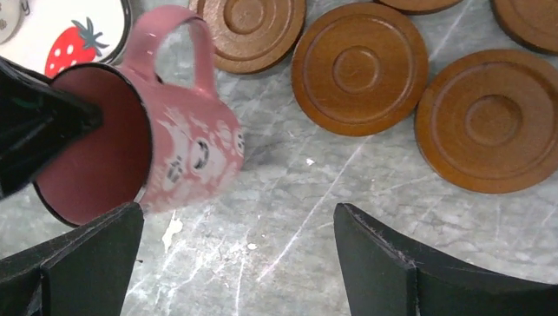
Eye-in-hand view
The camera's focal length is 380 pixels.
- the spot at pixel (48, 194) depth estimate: 19.8 cm
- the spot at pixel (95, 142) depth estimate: 22.6 cm
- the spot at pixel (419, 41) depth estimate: 30.5 cm
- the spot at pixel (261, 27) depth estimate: 33.4 cm
